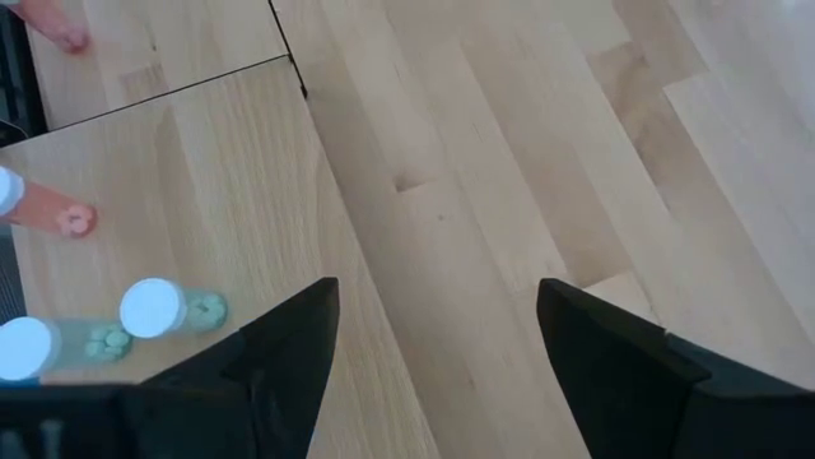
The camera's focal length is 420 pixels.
gripper approach distance the white cap at pixel [154, 304]:
6.6cm
Vertical end effector aim correction toward the white cap at pixel [154, 304] (wrist cam):
down
the white cap at pixel [154, 304] left-right relation to gripper:
left
